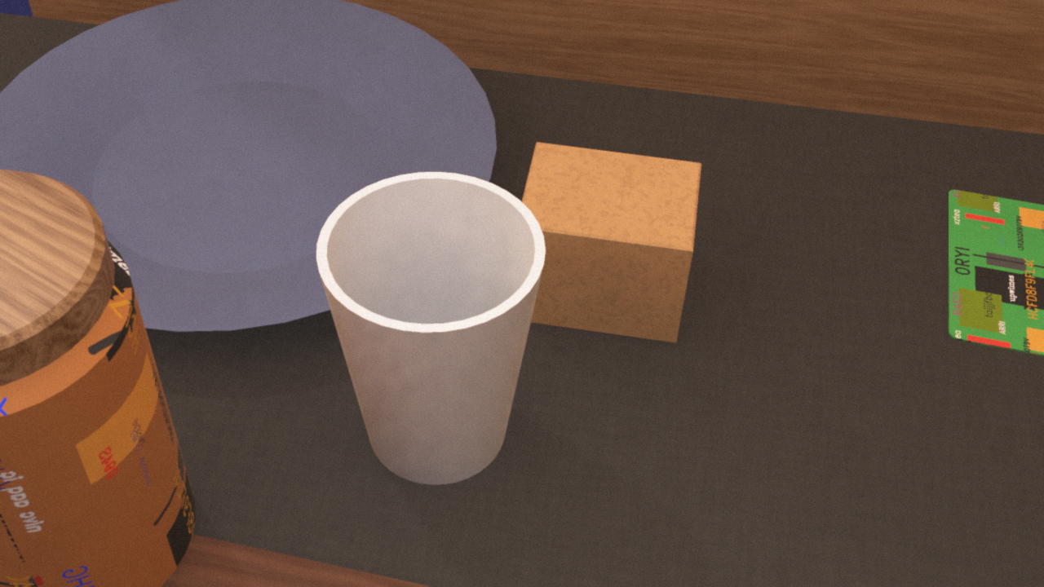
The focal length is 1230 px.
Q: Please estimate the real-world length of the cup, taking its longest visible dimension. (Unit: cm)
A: Best guess, 9.9 cm.
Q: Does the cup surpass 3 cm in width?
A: yep
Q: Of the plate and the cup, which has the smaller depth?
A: Looks like the cup.
